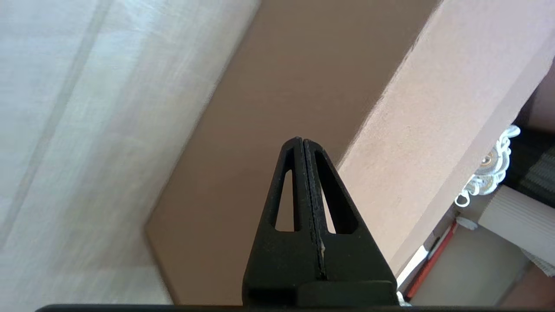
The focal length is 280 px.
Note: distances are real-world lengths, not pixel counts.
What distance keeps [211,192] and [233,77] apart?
89mm

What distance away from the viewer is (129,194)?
8.61 inches

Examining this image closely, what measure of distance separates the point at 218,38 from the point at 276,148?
10.1 centimetres

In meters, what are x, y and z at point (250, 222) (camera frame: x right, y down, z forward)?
(-0.016, 0.038, 0.173)

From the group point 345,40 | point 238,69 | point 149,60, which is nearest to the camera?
point 345,40

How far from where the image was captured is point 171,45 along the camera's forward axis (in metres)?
0.190

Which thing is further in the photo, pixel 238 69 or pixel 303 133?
pixel 238 69

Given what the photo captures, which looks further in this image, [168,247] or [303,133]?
[168,247]

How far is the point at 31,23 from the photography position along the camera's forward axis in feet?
0.464

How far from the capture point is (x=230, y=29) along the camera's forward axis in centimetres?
21.2

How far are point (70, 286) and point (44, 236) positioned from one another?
5.5 centimetres

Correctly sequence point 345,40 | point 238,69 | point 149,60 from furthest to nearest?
point 238,69, point 149,60, point 345,40

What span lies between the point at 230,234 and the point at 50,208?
0.122 m

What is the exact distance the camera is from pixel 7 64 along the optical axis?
0.142 m

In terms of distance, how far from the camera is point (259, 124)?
18.8cm

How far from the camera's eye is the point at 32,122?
0.158 metres

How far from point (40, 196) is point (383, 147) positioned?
218 mm

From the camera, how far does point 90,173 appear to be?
0.630 ft

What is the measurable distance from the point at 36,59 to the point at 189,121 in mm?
99

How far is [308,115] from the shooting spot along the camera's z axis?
0.547 ft

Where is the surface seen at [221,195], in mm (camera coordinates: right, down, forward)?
(-38, 24, 193)

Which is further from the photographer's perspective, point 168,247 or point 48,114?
point 168,247

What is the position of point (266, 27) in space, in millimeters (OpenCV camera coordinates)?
(-7, -98, 207)
